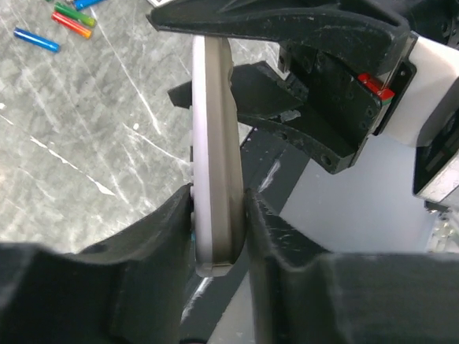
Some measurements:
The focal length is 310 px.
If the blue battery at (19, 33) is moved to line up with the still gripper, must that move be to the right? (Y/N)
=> Y
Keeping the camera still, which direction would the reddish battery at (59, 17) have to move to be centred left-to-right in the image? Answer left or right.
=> Right
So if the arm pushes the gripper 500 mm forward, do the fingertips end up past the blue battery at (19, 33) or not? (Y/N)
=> Y
